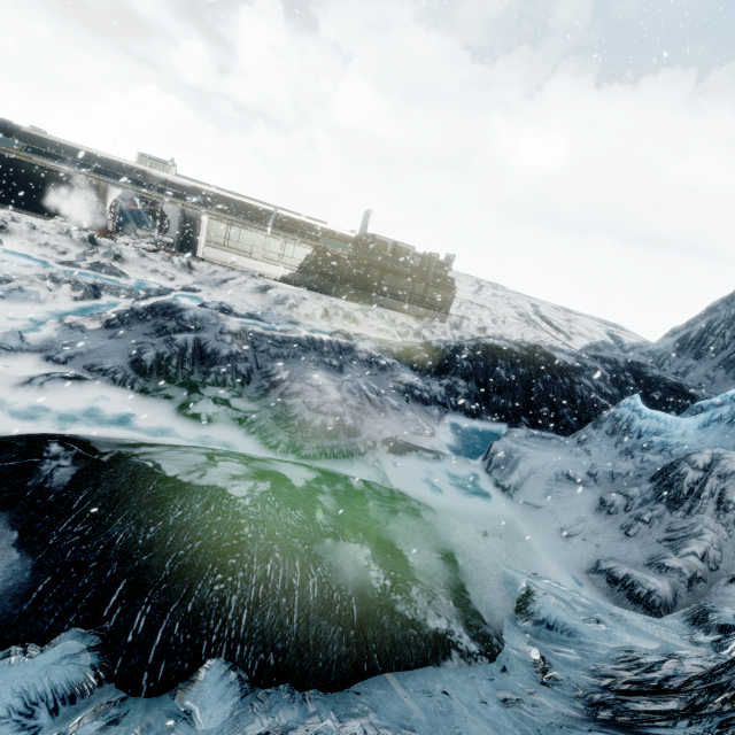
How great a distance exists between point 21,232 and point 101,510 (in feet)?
69.9

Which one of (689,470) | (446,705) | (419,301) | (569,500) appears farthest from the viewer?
(419,301)

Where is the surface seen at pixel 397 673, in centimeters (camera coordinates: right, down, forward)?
(35, 350, 420)

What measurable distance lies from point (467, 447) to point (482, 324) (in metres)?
24.2

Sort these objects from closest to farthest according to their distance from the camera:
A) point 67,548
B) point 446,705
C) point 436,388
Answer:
point 446,705
point 67,548
point 436,388

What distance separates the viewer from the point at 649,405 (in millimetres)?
18797

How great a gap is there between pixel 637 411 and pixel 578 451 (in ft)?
6.55

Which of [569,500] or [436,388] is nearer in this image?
[569,500]

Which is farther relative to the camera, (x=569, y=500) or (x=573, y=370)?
(x=573, y=370)

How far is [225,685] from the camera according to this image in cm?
350

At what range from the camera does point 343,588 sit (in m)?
4.73

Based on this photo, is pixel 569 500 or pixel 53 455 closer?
pixel 53 455

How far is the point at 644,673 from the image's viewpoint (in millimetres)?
4086

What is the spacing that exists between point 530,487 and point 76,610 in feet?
30.5

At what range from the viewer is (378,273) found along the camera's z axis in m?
26.7

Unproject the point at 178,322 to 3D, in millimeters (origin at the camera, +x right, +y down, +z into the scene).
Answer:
(-5606, -1346, 10906)

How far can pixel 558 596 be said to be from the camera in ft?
20.0

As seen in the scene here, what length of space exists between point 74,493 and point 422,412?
9.67 m

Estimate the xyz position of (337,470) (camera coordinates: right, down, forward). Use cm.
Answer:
(-69, 233, 833)

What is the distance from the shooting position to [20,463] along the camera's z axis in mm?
5141

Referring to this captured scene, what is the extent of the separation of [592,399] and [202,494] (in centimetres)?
1741

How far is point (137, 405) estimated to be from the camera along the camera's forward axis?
841cm

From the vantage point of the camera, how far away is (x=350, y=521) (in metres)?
5.91
